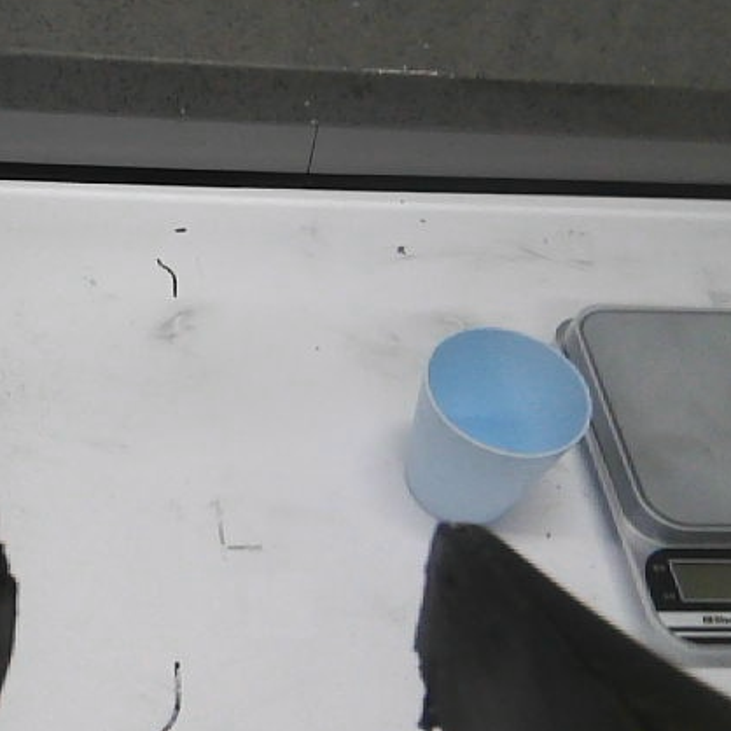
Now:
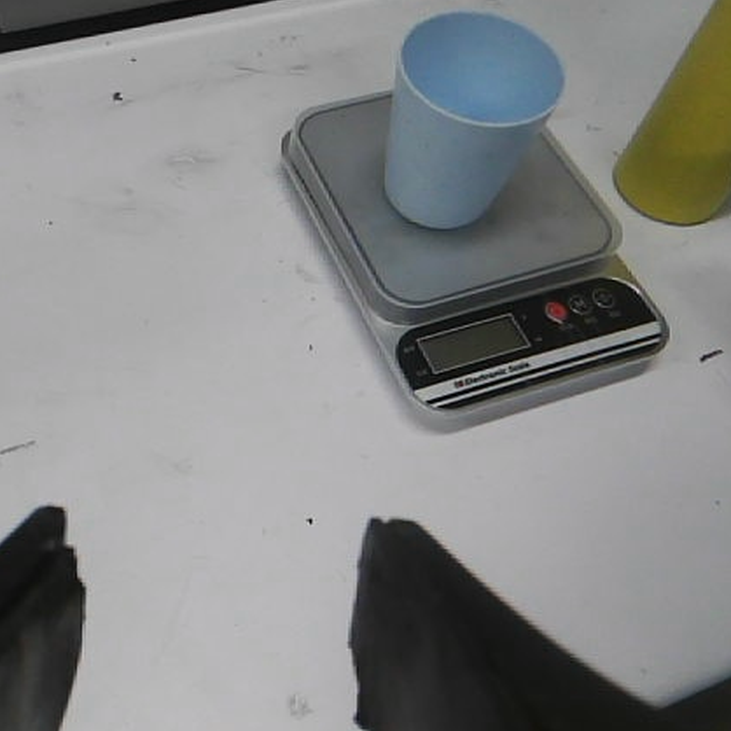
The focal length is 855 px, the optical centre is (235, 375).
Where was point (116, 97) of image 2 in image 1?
[400, 250]
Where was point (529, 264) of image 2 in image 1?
out of view
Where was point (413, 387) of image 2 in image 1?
[657, 607]
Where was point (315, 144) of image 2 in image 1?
[596, 339]
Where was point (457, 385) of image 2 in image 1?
[706, 620]
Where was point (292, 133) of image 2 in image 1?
[572, 323]
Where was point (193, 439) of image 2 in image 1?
[412, 592]
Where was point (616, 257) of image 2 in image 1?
out of view
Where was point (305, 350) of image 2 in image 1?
[541, 536]
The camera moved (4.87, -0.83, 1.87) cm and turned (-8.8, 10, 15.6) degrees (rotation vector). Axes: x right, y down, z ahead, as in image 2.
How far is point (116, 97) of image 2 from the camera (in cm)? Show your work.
Match in image 1: (400, 250)
Lens distortion: small
Without the rotation = (400, 250) rotated by (8.8, -10, -15.6) degrees = (195, 95)
Disparity in x = 195 - 116 = 79 px
Pixels from centre = 195 - 235 = -40 px
Depth = (focal length * move right - pixels from centre * move ahead) / disparity = (855 * 4.87 - (-40) * 1.87) / 79 = (4163.85 - (-74.8)) / 79 = 4238.65 / 79 = 53.7 cm
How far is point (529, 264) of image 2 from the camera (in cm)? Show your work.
Match in image 1: out of view, so can't triangulate
Depth by eye ~ 43.9 cm
